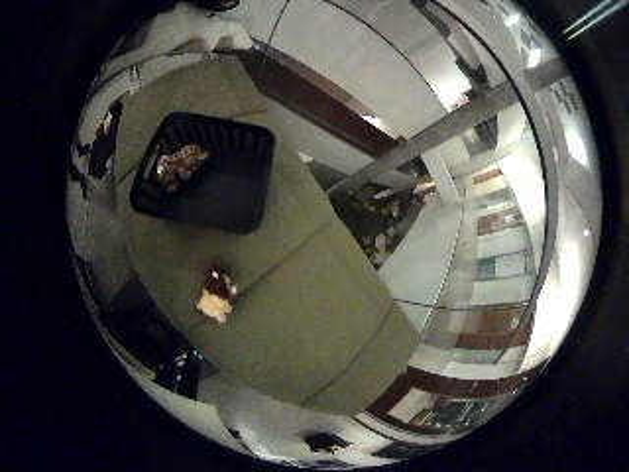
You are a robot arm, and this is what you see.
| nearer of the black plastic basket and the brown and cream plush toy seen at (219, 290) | the brown and cream plush toy |
